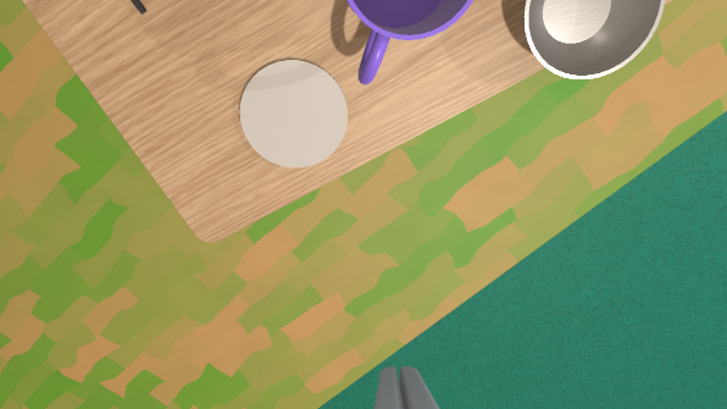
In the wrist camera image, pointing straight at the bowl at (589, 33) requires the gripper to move up.
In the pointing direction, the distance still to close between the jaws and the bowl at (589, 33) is 33 centimetres.
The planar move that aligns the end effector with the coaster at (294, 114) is 5 centimetres left and 0 centimetres up.
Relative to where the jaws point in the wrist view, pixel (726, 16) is 8 centimetres up.
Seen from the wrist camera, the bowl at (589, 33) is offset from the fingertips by 18 centimetres right.
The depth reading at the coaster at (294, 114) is 42 centimetres.
